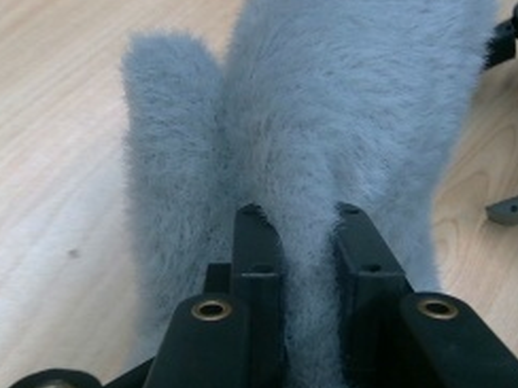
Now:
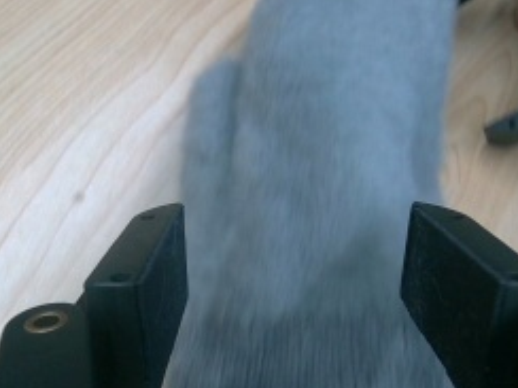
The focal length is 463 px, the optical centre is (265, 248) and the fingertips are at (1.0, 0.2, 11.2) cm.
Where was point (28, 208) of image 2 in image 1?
[22, 263]
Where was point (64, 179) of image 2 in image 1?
[61, 234]
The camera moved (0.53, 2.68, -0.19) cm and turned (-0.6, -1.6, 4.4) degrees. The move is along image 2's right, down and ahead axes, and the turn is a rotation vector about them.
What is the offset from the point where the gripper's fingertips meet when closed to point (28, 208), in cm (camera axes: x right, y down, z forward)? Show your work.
Same point in image 1: (22, 263)
Lens distortion: small
Corrected for the turn = (22, 263) rotated by (0.6, 1.6, -4.4) degrees = (40, 276)
Disparity in y = 276 - 208 = 68 px
Pixels from centre = 276 - 248 = 28 px
Depth = (focal length · move down - pixels from centre · move ahead) / disparity = (463 · 2.68 - 28 · (-0.19)) / 68 = (1240.84 - (-5.32)) / 68 = 1246.16 / 68 = 18.3 cm
Right of the camera = (x - centre x) · depth / focal length = (28 - 265) · 18.3 / 463 = -9.4 cm
Down from the camera = (y - centre y) · depth / focal length = (208 - 248) · 18.3 / 463 = -1.6 cm
Offset = (right, down, depth) - fingertips = (-9.4, -1.6, 18.3) - (1.0, 0.2, 11.2) = (-10.4, -1.8, 7.1) cm
Would the fingertips close on that exact spot? no
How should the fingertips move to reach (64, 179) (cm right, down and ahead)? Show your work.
Same point in image 1: (61, 234)
Lens distortion: small
Corrected for the turn = (61, 234) rotated by (0.6, 1.6, -4.4) degrees = (76, 244)
Disparity in y = 244 - 179 = 65 px
Pixels from centre = 244 - 248 = -4 px
Depth = (focal length · move down - pixels from centre · move ahead) / disparity = (463 · 2.68 - (-4) · (-0.19)) / 65 = (1240.84 - 0.76) / 65 = 1240.08 / 65 = 19.1 cm
Right of the camera = (x - centre x) · depth / focal length = (64 - 265) · 19.1 / 463 = -8.3 cm
Down from the camera = (y - centre y) · depth / focal length = (179 - 248) · 19.1 / 463 = -2.8 cm
Offset = (right, down, depth) - fingertips = (-8.3, -2.8, 19.1) - (1.0, 0.2, 11.2) = (-9.3, -3.0, 7.9) cm
Would the fingertips close on that exact spot? no
